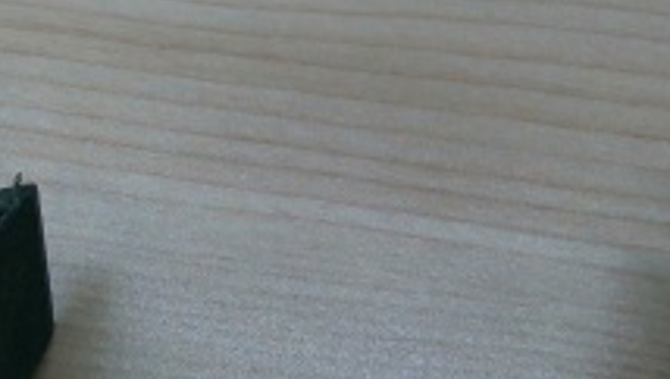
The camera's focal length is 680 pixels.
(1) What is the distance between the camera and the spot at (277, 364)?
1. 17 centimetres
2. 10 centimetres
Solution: 2. 10 centimetres
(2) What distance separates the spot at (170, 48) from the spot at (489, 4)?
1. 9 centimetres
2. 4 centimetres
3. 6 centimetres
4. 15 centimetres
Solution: 3. 6 centimetres
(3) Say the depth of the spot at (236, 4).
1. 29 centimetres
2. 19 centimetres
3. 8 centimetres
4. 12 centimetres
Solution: 4. 12 centimetres
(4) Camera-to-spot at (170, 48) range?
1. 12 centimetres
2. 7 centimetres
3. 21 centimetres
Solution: 1. 12 centimetres
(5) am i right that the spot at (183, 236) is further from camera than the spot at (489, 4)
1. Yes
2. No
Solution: 2. No
